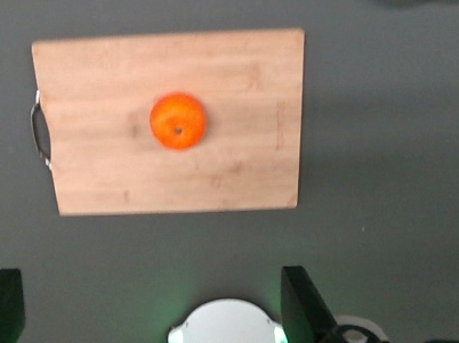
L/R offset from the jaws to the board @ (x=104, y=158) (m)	left 0.092
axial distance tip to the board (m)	0.423
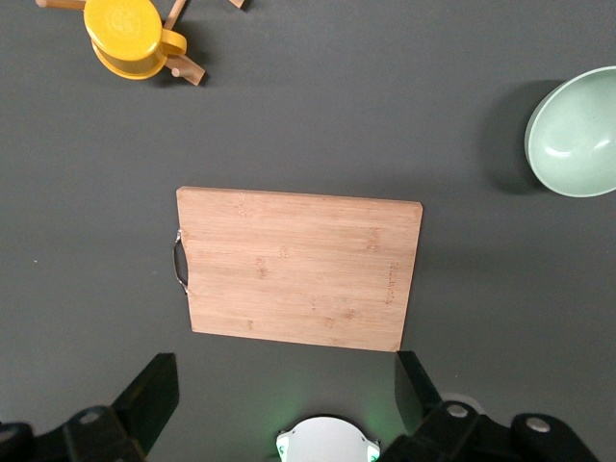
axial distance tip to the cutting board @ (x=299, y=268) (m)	0.369
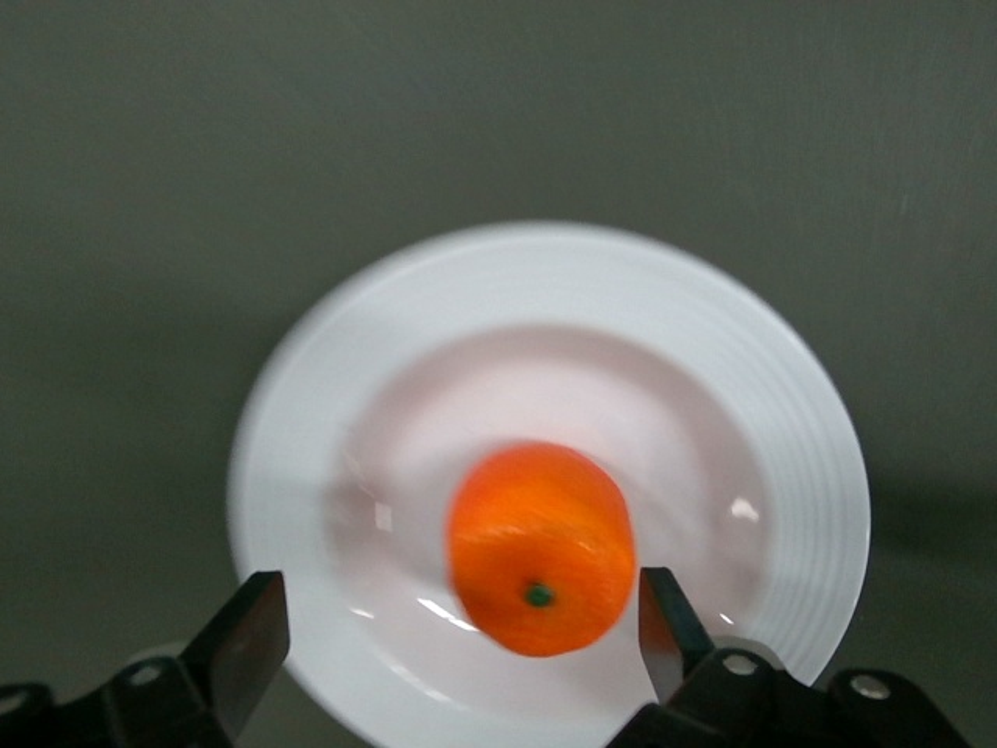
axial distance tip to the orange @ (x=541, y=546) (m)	0.015
